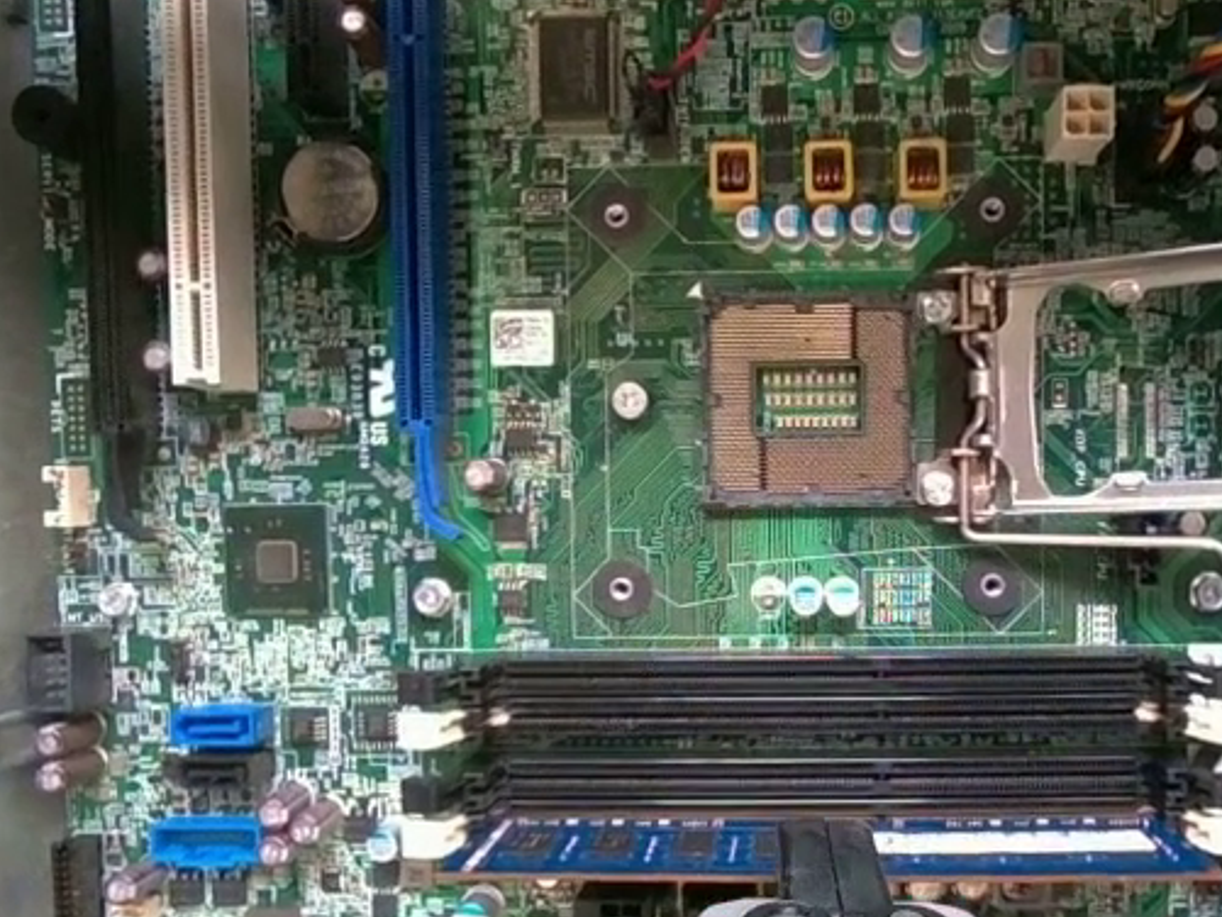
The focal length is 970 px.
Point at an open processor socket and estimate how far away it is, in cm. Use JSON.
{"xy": [811, 401], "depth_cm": 19.4}
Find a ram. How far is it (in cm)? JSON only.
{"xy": [613, 849], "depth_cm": 17.5}
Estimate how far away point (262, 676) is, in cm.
20.2
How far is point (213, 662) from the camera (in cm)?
20.2
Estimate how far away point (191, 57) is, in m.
0.182
